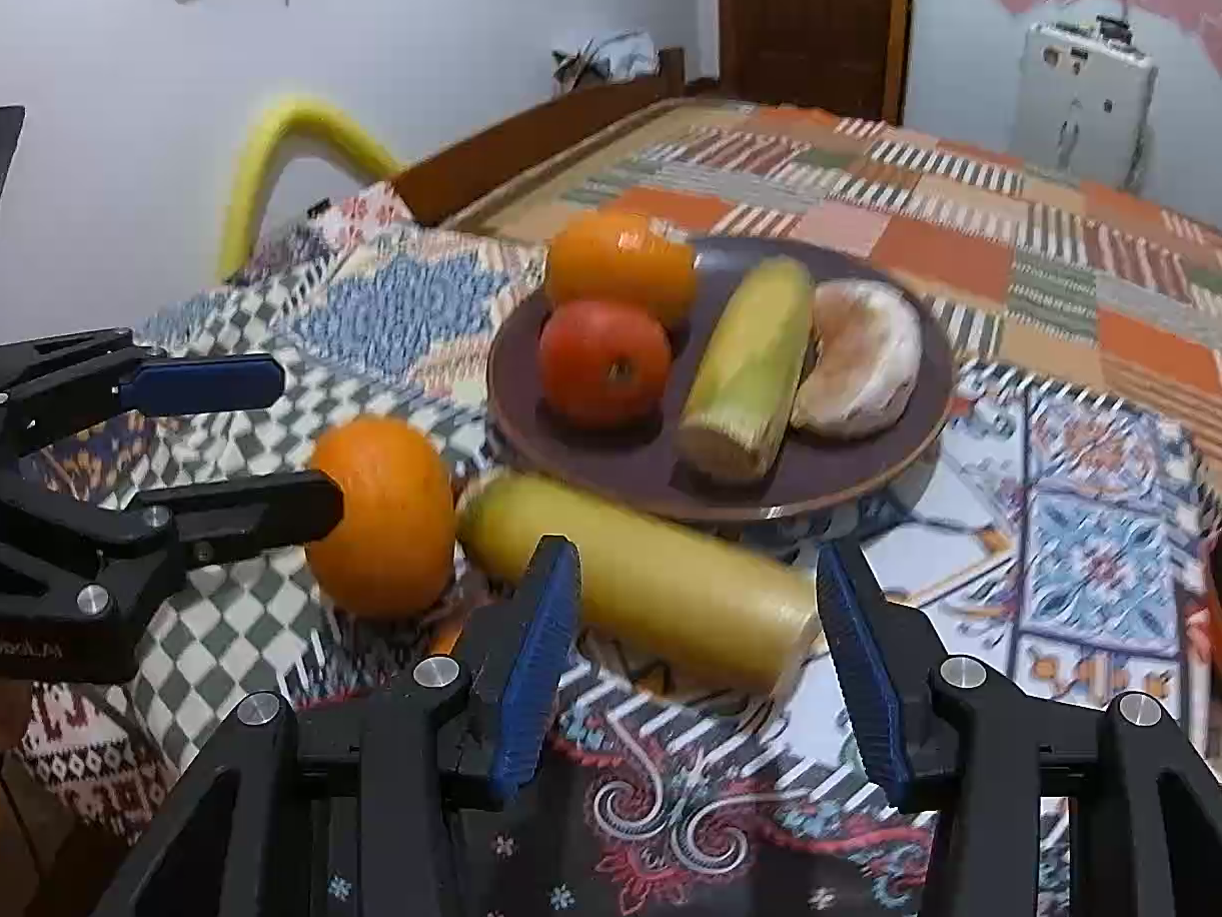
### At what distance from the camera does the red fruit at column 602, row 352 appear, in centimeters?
21.0 cm.

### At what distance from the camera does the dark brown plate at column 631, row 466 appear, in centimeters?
21.8 cm.

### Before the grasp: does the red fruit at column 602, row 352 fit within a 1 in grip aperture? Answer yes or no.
No

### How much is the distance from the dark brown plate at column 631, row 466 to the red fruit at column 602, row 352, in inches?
Looks like 1.6 in.

